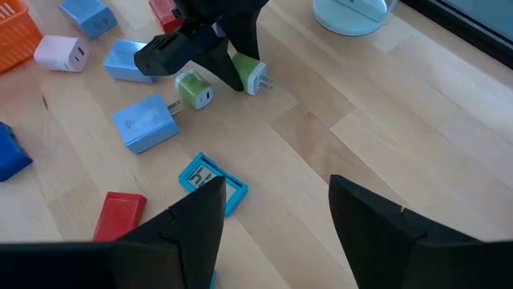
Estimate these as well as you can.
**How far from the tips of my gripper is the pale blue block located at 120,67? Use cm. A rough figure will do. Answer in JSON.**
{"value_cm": 28}

